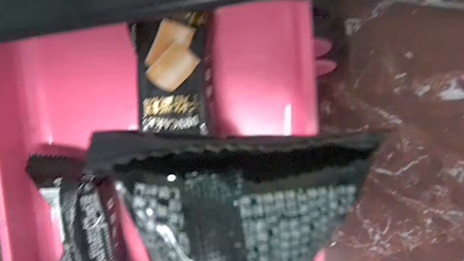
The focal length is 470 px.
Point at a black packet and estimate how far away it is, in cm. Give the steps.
Location: (172, 39)
Endpoints: (138, 74), (209, 74)
Apparent span = 209 - 138 = 71 px
Physical span ≈ 3.8 cm
Distance from the camera = focal length × physical span / apparent span = 470 × 3.8 / 71 = 25.2 cm
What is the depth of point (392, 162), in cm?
33.7
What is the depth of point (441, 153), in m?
0.329
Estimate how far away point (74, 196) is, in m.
0.247
